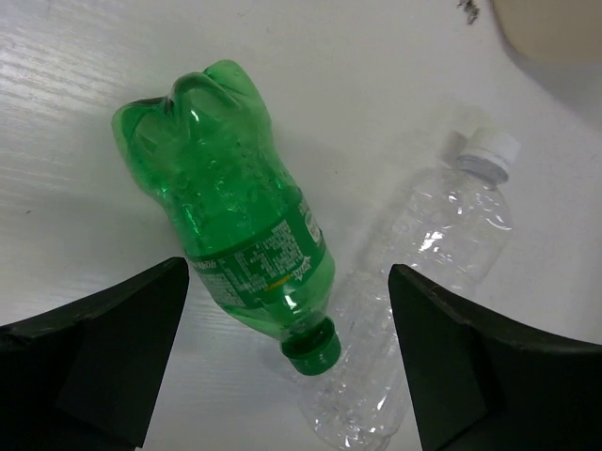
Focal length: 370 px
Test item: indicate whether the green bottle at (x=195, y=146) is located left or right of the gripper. left
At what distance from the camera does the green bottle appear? about 5.4 inches
